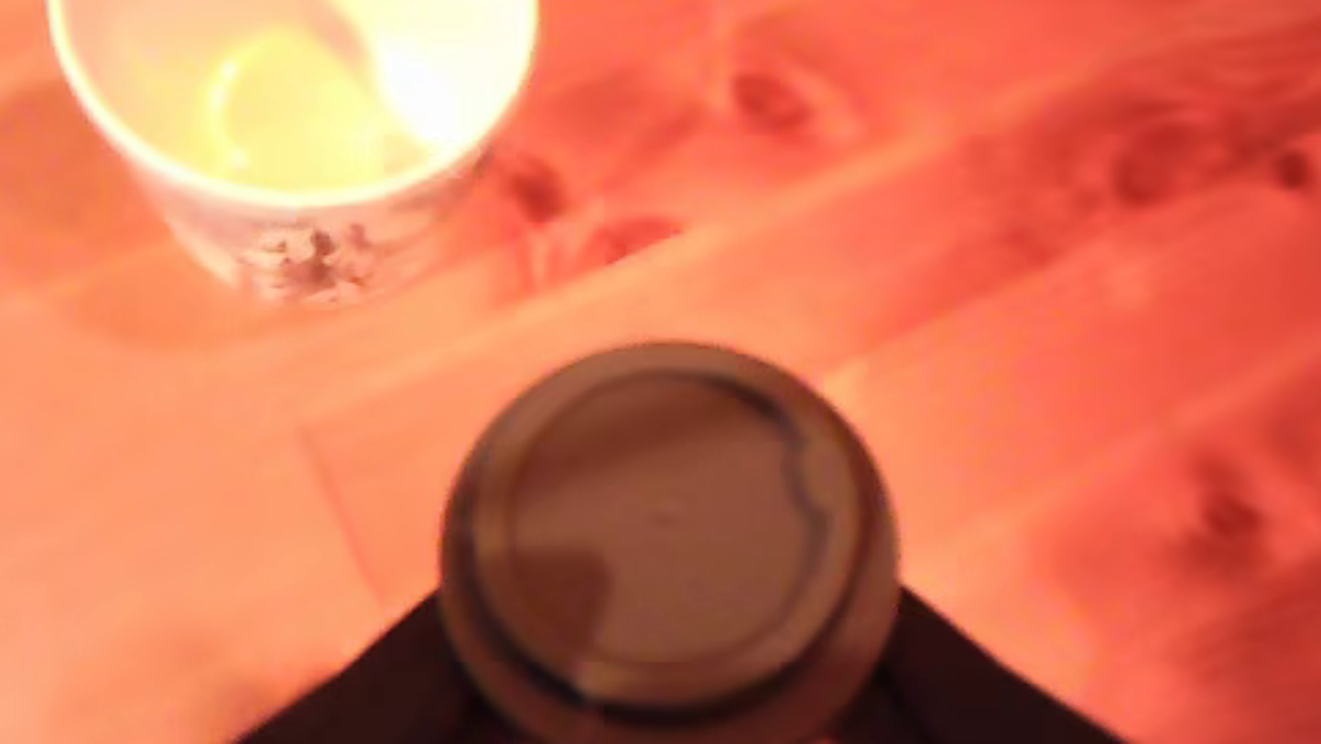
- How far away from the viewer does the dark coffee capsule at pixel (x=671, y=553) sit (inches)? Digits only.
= 3.8
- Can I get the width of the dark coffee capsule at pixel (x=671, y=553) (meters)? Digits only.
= 0.035
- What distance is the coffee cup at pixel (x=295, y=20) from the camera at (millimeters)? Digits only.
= 288
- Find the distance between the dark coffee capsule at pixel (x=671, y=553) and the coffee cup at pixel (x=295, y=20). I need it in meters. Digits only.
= 0.223
